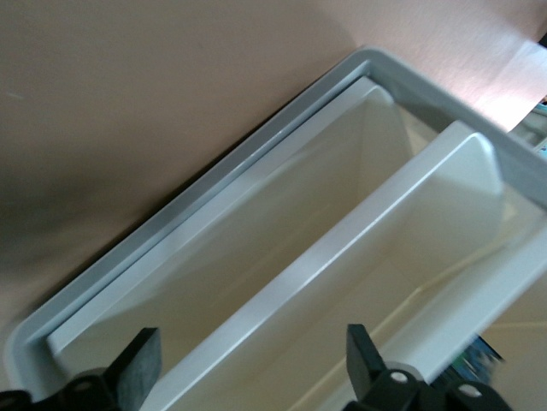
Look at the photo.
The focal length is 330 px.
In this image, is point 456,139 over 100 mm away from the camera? yes
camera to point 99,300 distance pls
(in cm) 18.5 cm
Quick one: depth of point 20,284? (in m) 0.166 m
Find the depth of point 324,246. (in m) 0.172 m
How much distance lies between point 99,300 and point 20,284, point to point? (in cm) 3.8 cm
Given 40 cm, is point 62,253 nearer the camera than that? yes
